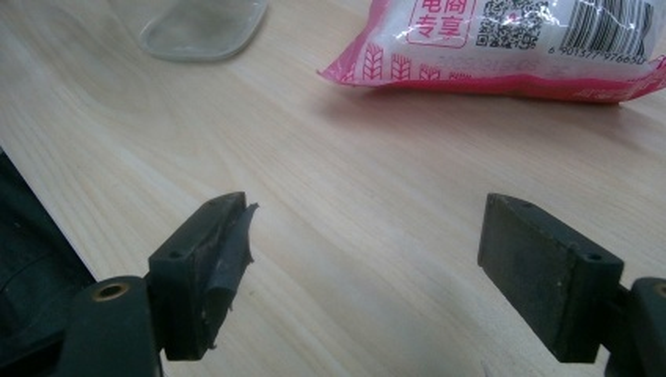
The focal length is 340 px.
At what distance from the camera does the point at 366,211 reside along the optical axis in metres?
0.141

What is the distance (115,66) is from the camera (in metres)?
0.201

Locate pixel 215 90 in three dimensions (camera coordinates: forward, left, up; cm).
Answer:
(18.4, 6.3, 5.3)

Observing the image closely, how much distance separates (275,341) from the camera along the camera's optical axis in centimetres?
12.0

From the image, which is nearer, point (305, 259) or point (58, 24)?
point (305, 259)

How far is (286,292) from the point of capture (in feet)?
0.420

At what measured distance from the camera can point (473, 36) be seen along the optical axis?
134 millimetres

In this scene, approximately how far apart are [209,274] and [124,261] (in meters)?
0.094

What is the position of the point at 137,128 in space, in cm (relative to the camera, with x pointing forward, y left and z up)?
(17.5, 10.1, 3.1)

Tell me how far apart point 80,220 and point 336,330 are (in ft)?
0.404

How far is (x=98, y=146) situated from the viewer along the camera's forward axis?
17.1cm

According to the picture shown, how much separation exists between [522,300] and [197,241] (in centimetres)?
7.4

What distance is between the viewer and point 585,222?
0.431 ft

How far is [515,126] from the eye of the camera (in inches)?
6.13

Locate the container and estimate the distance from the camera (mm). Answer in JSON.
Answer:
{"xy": [200, 27], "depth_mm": 213}

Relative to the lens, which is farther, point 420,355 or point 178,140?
point 178,140

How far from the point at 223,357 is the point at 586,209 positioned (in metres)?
0.148

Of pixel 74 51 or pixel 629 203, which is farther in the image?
pixel 74 51
